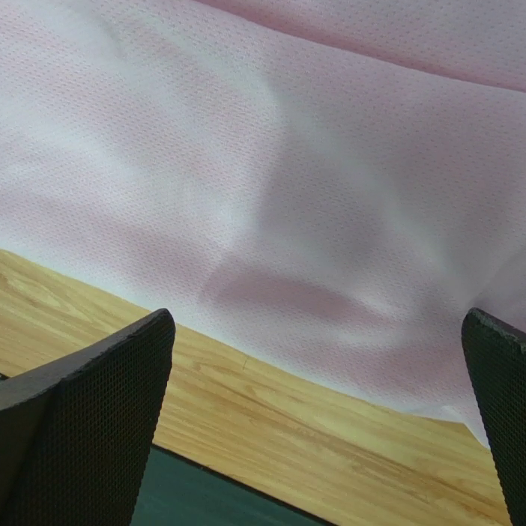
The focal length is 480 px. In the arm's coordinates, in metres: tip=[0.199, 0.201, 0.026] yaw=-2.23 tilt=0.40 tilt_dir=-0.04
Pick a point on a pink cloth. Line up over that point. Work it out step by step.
Pink cloth: at (330, 163)
Where the gripper would land: (332, 282)
Gap right in the picture ≈ 0.000 m
Gap up in the picture ≈ 0.042 m
Picture right, in the arm's axes = (cos(yaw), sin(yaw)) = (cos(-2.23), sin(-2.23)) = (-0.612, -0.790)
Picture up, in the arm's axes = (-sin(yaw), cos(yaw)) = (0.790, -0.612)
Move = gap right × picture right + gap up × picture up = 0.000 × (-0.612, -0.790) + 0.042 × (0.790, -0.612) = (0.033, -0.026) m
New position = tip + move = (0.199, 0.201) + (0.033, -0.026) = (0.232, 0.175) m
Length of the move = √(0.033² + (-0.026)²) = 0.042 m
Lined up already (within 0.02 m)? 0.042 ≥ 0.02, so no
